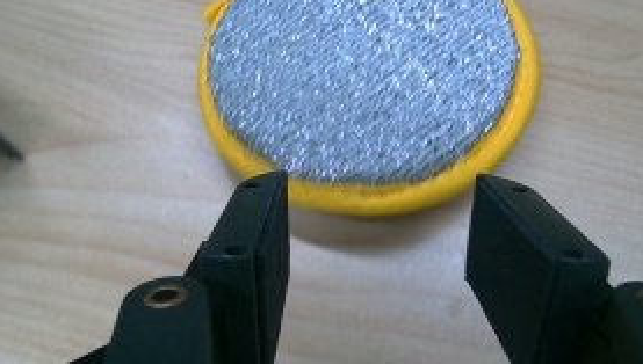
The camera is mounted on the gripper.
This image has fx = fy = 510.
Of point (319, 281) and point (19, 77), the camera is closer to point (319, 281).
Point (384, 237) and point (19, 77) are 16 centimeters apart.
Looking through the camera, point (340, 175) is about 15 centimeters away.
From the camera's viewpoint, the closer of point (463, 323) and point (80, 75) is point (463, 323).
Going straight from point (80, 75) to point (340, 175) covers 12 centimeters.
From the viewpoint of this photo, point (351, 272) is 17 centimeters away.
